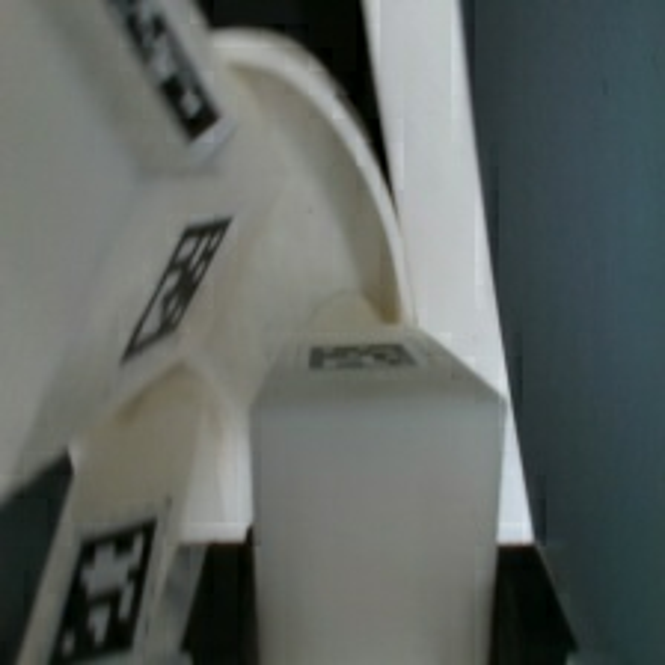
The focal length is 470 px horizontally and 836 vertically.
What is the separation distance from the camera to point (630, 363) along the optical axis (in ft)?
0.525

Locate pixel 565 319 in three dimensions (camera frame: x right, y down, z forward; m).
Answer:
(0.076, -0.002, 0.157)

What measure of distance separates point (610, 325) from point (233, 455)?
0.129 meters

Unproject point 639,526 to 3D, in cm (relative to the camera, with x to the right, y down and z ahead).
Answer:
(11.1, 4.1, 17.3)

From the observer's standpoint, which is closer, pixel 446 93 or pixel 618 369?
pixel 446 93

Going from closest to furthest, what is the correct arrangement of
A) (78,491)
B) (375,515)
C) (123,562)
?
(375,515)
(123,562)
(78,491)

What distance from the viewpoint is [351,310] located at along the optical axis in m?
0.145

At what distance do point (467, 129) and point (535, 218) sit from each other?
0.047 m

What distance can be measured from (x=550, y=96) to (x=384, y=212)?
2.45 inches

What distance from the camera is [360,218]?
139 millimetres

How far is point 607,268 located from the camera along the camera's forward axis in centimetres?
15.4

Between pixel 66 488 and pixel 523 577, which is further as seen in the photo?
pixel 66 488

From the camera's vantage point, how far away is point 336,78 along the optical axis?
0.467 ft

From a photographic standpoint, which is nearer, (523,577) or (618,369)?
(523,577)

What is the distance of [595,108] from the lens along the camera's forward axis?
0.144 metres

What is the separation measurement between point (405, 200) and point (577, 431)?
0.090m

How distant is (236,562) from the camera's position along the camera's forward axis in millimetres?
78

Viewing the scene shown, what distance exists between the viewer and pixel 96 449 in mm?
140

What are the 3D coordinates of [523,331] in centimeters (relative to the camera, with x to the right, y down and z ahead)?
(6.3, 0.1, 15.8)

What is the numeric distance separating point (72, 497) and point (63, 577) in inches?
0.75

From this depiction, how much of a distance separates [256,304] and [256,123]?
3.4 cm

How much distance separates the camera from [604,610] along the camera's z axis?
180mm

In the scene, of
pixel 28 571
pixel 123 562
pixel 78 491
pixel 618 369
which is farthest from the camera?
pixel 28 571
